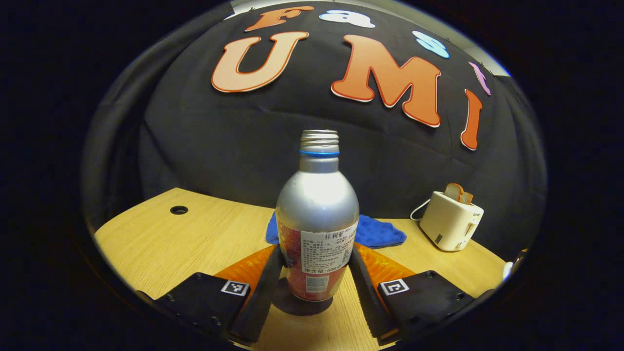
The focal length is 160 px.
(1) Could you estimate how far pixel (226, 95) is from the camera? (in millimetres) No need to be exact.
Solution: 319
(2) What's the range from the camera to pixel (419, 192)? (in millimetres) No need to be exact.
Solution: 450
(3) Pixel (301, 185) is less than 230 millimeters from camera, true? Answer yes or no.
Solution: Yes
